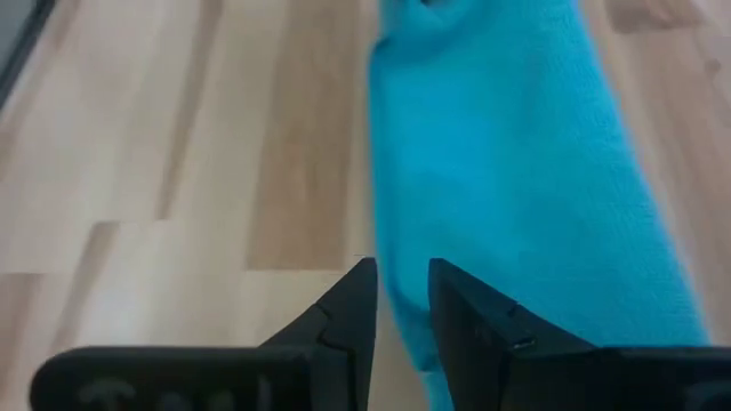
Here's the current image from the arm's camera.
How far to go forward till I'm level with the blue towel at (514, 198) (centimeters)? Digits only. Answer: 4.0
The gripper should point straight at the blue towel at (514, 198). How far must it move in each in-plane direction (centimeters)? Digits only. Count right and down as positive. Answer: +4.7, -0.9
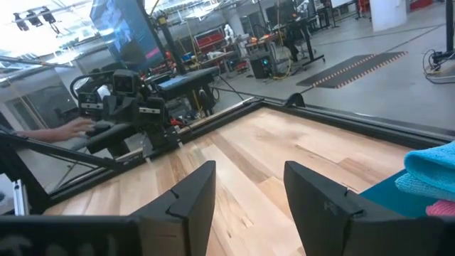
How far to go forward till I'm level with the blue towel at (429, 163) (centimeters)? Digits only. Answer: 5.4
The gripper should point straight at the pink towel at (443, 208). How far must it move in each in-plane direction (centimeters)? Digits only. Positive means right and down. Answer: +14.9, +5.9
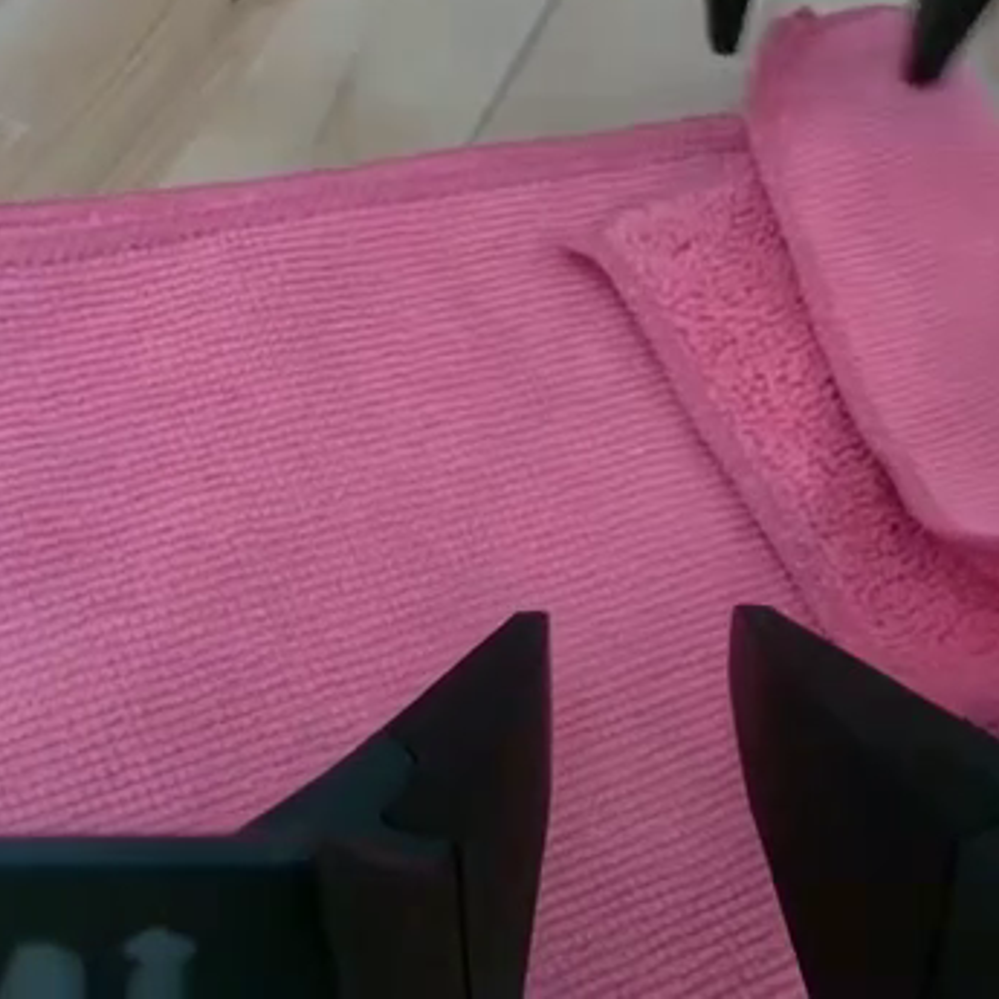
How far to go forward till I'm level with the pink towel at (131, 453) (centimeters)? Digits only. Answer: 3.8
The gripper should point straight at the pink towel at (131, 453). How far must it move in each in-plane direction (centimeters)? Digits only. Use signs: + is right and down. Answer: -7.3, -1.2
